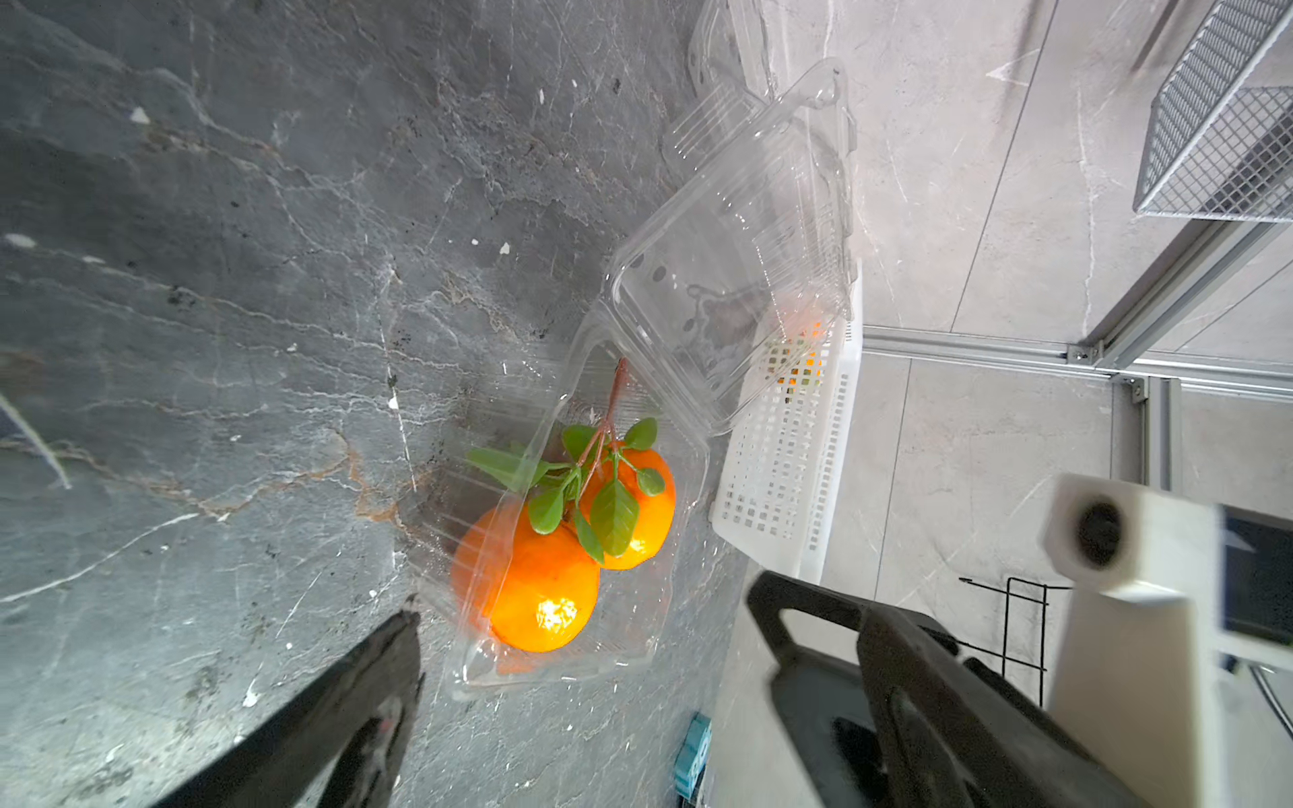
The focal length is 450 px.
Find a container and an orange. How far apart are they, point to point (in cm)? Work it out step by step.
Container: pixel (667, 324), depth ≈ 34.7 cm
Orange: pixel (541, 610), depth ≈ 17.1 cm
Offset in the image plane ≈ 13.6 cm
Depth offset = 34.7 − 17.1 = 17.6 cm
Total distance = √(offset in the image plane² + depth offset²) = √(13.6² + 17.6²) = 22.2 cm
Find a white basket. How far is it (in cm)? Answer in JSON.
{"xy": [778, 483], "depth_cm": 45.6}
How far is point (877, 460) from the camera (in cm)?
73.0
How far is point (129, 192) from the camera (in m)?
0.105
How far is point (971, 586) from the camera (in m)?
0.626
